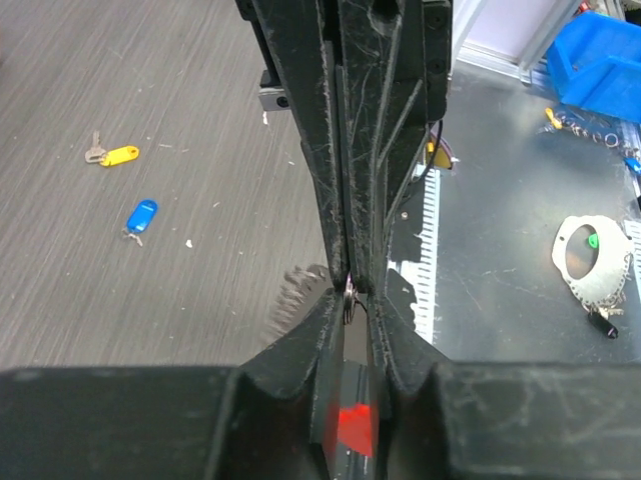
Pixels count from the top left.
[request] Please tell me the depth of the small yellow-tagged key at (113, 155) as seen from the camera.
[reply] The camera is 58.2 cm from the small yellow-tagged key at (113, 155).
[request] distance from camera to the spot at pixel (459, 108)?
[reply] I'd say 74.1 cm.
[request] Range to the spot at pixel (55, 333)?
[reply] Its depth is about 47.5 cm.
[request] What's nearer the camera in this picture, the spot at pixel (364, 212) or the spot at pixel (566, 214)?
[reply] It looks like the spot at pixel (364, 212) is nearer.
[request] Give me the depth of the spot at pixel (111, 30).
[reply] Depth: 68.6 cm.
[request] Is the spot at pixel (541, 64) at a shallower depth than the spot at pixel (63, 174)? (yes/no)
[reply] no
